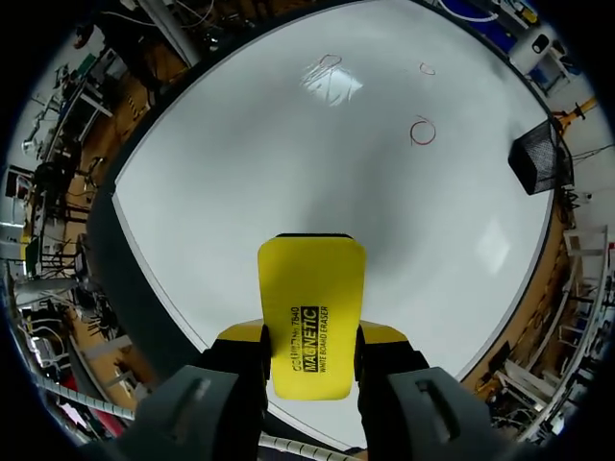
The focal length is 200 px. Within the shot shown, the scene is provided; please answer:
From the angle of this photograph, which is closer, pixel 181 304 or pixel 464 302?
pixel 464 302

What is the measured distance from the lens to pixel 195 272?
0.637ft

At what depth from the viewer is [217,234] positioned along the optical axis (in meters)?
0.195

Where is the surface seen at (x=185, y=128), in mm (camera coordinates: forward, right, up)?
(210, -174, 147)

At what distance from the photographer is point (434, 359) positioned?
0.169 m

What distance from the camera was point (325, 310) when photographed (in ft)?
0.285

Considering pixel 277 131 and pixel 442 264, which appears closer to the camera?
pixel 442 264

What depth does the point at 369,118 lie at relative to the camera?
0.192 m

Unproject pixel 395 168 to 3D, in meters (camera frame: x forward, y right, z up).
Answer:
(0.186, 0.084, 0.068)

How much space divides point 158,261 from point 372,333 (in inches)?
9.86

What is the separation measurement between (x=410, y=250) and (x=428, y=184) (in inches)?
2.83

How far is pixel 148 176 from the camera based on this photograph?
0.210 m

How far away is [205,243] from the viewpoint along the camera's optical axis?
0.641 feet

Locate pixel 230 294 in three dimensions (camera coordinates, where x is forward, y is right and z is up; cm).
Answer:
(19.0, -8.5, -6.1)

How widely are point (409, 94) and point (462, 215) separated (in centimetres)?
16.4

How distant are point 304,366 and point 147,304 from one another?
0.824 ft

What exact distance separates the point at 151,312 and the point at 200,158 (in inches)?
8.48

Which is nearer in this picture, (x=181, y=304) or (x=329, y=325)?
(x=329, y=325)

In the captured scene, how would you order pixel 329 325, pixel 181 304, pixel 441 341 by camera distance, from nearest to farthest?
1. pixel 329 325
2. pixel 441 341
3. pixel 181 304

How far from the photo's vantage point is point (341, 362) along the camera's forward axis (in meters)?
0.088

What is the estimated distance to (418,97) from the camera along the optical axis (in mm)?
190

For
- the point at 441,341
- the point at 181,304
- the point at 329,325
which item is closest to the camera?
the point at 329,325

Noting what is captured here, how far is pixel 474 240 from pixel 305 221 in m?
0.190
